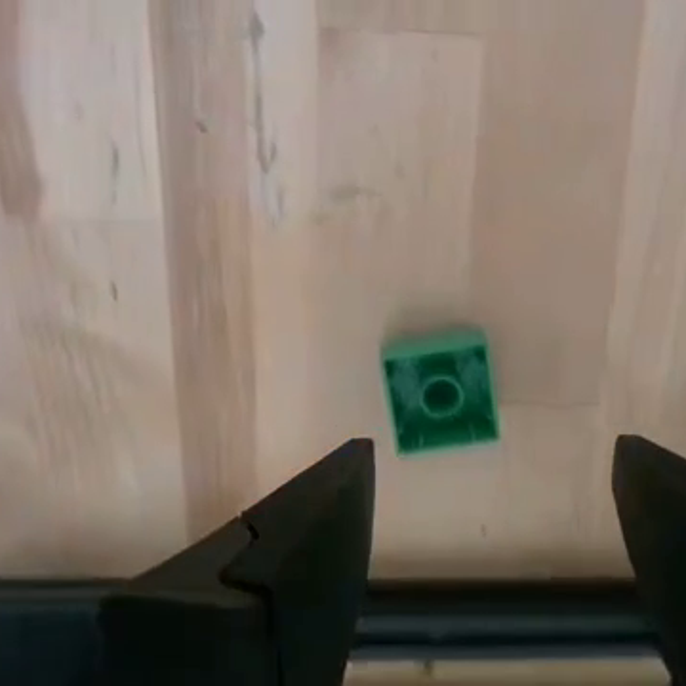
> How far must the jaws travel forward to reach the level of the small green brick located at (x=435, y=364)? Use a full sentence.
The forward distance from the fingertips along the tool axis to the small green brick located at (x=435, y=364) is 6.7 centimetres.
